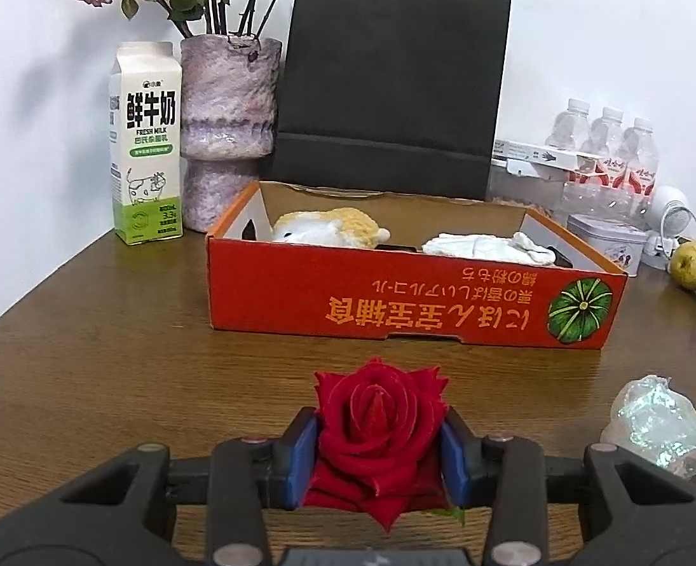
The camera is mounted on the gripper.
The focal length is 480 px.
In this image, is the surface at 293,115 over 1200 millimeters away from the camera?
no
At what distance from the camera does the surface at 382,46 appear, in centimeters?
about 49.4 centimeters
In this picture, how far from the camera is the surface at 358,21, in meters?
about 0.485 meters
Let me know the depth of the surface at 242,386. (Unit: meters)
about 0.285 meters
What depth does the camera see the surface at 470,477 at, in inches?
about 3.9 inches
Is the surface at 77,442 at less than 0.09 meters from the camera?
no
